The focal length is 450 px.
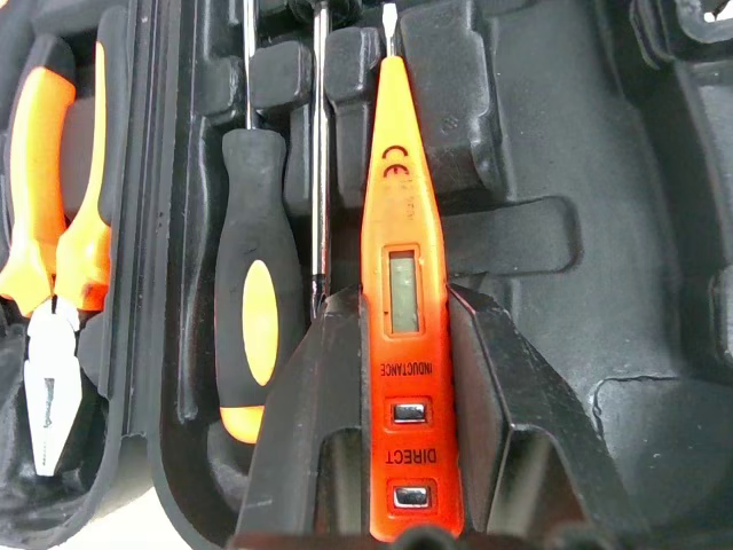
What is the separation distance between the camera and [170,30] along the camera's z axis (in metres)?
0.131

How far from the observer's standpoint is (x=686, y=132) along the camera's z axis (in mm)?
90

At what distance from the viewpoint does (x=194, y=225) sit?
0.399 ft

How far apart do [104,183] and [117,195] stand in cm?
1.4

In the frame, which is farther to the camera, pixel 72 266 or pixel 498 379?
pixel 72 266

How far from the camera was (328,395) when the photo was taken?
6.4cm

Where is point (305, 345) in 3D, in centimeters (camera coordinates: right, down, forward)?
(-1.0, 1.2, 7.7)

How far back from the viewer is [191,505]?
0.345ft

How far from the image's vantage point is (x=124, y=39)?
0.137 metres

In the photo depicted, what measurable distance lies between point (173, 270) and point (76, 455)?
0.202 ft

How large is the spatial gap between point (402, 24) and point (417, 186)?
4.4cm

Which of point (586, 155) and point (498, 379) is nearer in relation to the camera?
point (498, 379)

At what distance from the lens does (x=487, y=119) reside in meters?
0.102

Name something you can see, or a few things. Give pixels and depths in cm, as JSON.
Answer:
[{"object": "short black-and-orange screwdriver", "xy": [249, 332], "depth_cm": 11.0}, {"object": "thin orange tester pen", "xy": [396, 228], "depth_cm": 9.5}]

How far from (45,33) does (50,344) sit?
116 millimetres

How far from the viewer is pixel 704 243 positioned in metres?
0.091

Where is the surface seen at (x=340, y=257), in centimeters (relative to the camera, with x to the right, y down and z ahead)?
(-0.7, -0.5, 11.9)

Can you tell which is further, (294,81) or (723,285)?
(294,81)
